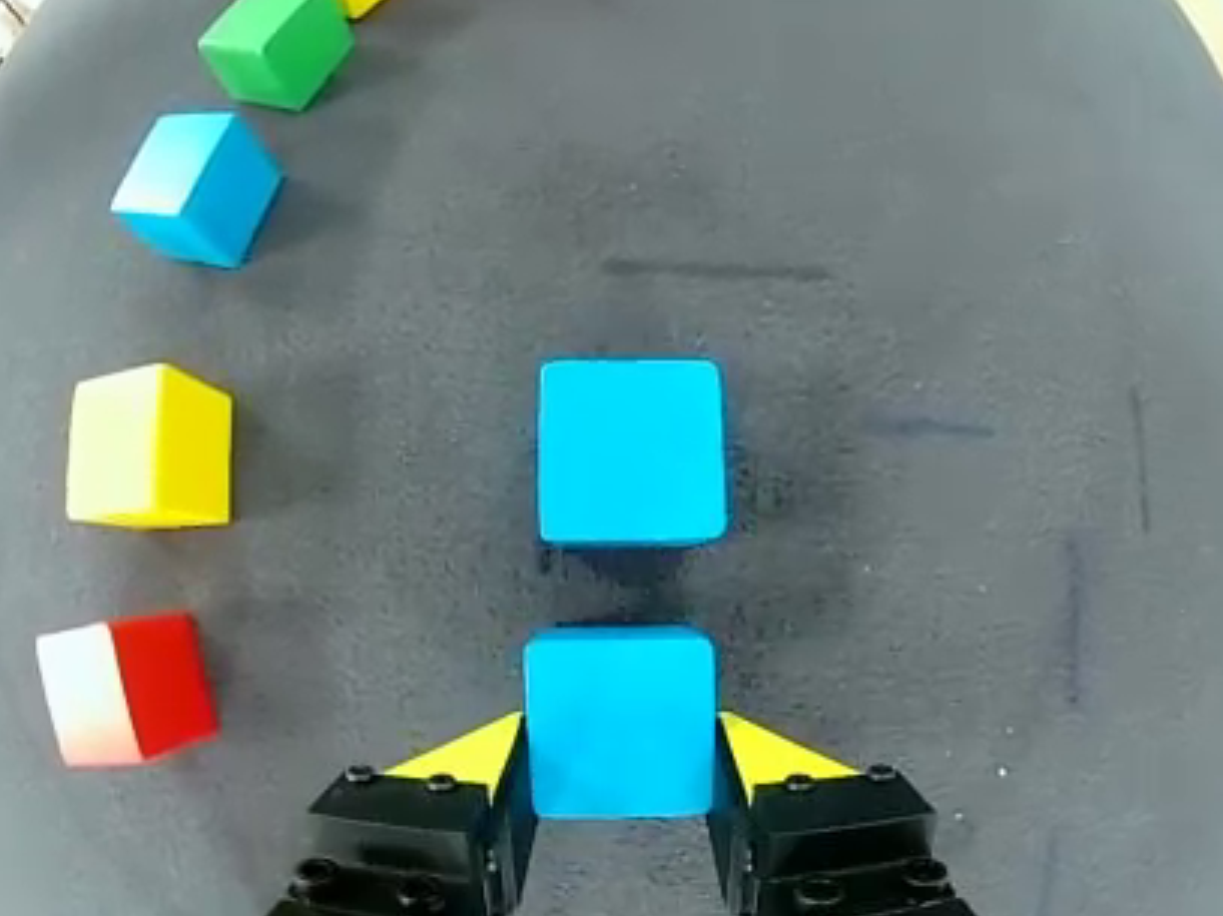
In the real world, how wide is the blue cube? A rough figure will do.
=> 3cm.
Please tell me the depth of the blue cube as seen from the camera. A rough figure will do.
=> 9cm.
